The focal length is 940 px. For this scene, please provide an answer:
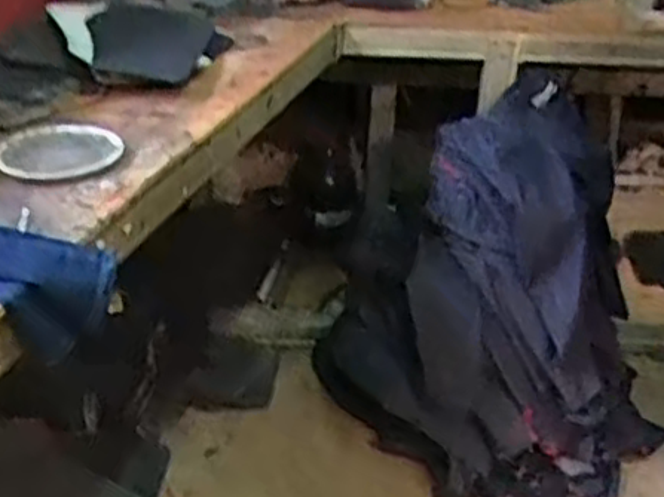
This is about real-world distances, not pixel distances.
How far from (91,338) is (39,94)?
705 mm

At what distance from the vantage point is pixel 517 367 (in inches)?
80.01

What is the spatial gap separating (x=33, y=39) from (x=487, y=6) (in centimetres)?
132.0

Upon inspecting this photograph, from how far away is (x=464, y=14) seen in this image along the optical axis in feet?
8.666

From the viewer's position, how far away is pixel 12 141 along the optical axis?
147.5cm

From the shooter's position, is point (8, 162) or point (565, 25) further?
point (565, 25)

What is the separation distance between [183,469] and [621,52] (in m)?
1.672

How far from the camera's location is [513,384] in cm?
203.1

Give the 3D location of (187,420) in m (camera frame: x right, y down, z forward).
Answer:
(-0.349, 0.417, 2.278)

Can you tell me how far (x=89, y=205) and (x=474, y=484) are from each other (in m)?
1.128

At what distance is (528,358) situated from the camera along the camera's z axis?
2048 mm

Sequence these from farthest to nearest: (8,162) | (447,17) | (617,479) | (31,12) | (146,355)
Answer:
(447,17) > (146,355) > (617,479) > (31,12) > (8,162)

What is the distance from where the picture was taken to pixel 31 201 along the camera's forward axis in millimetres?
1324

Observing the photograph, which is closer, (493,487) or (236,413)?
(493,487)

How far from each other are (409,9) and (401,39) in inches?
5.08

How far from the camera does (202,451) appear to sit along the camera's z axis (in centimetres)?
217.9

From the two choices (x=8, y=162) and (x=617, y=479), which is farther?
(x=617, y=479)

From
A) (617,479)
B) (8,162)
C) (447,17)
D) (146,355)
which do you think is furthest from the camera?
(447,17)

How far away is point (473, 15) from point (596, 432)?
1.200 m

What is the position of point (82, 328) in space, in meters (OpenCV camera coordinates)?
(-0.300, 0.097, 1.136)

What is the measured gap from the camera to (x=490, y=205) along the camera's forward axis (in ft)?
7.101

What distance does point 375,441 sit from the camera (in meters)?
2.294

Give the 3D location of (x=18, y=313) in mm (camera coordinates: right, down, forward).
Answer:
(-371, 77, 1120)
